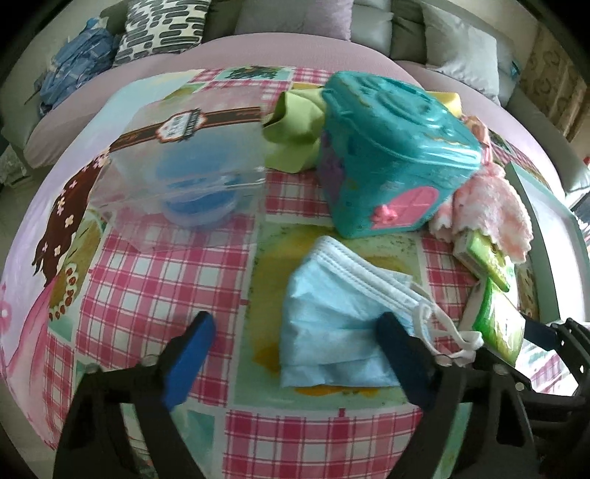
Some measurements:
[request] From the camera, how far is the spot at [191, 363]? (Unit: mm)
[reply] 81
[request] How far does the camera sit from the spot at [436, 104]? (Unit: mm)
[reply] 85
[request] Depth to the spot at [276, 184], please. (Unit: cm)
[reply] 16.3
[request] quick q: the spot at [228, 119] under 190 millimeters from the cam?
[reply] yep
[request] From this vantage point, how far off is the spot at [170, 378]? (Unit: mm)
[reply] 61
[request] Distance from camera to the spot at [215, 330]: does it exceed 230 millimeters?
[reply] nope
